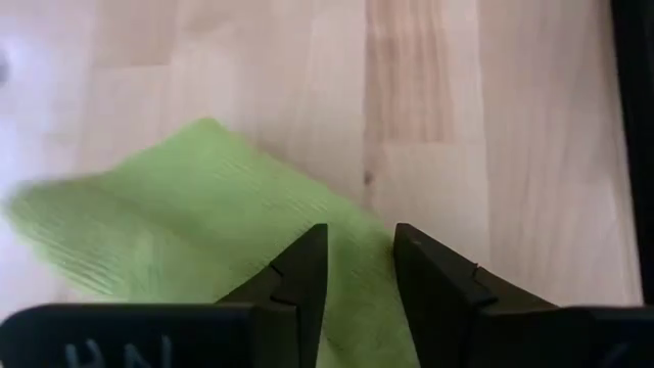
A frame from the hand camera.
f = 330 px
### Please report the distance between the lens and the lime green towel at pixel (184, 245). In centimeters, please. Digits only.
13.2

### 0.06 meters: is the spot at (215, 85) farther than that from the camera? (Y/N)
Y.

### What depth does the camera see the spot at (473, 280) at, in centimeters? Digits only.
6.7

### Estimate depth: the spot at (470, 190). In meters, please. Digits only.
0.127

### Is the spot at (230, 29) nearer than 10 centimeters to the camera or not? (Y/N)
N.

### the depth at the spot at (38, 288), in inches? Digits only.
5.9

